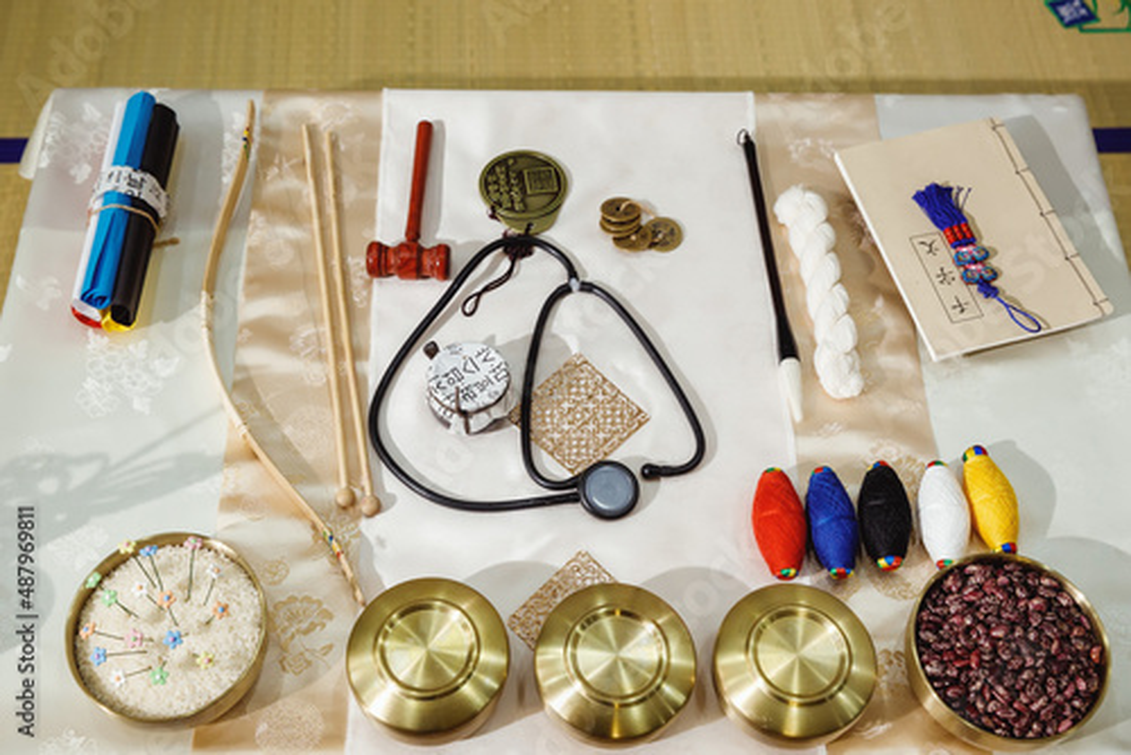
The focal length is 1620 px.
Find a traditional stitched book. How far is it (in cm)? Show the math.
Position in the image: (991, 224)
Endpoints: (876, 143), (1062, 328)
Span in the image = √((1062 - 876)² + (328 - 143)²) = 262 px
Physical span ≈ 20.9 cm
Depth = focal length · physical span / span in the image = 1620 · 20.9 / 262 = 129.2 cm
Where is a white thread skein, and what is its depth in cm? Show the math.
Position in the image: (822, 290)
Endpoints: (797, 186), (849, 396)
Span in the image = √((849 - 797)² + (396 - 186)²) = 216 px
Physical span ≈ 16.9 cm
Depth = focal length · physical span / span in the image = 1620 · 16.9 / 216 = 126.7 cm
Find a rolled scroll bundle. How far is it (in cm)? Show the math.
Position in the image: (125, 213)
Endpoints: (100, 326), (150, 96)
Span in the image = √((150 - 100)² + (326 - 96)²) = 235 px
Physical span ≈ 18.3 cm
Depth = focal length · physical span / span in the image = 1620 · 18.3 / 235 = 126.2 cm
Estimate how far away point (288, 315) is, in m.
1.26
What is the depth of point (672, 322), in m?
1.27
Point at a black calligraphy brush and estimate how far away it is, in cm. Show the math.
Position in the image: (774, 285)
Endpoints: (745, 129), (799, 421)
Span in the image = √((799 - 745)² + (421 - 129)²) = 297 px
Physical span ≈ 22.6 cm
Depth = focal length · physical span / span in the image = 1620 · 22.6 / 297 = 123.3 cm
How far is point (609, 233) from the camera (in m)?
1.30
